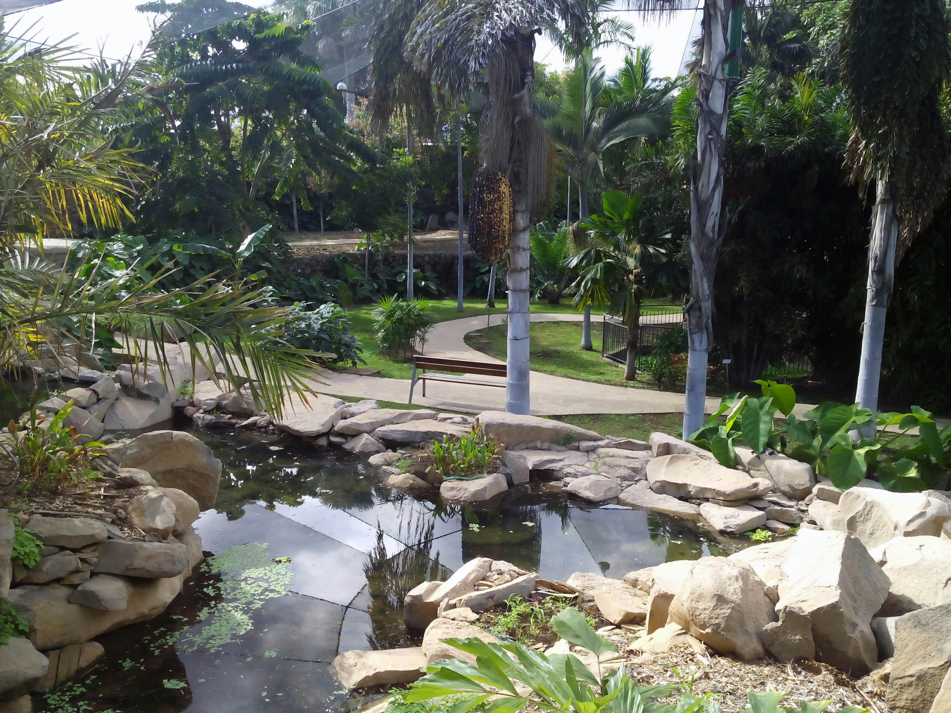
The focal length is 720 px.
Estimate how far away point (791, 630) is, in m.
3.34
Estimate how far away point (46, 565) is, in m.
4.30
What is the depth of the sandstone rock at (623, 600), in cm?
432.4
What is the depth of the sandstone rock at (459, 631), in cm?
391.6
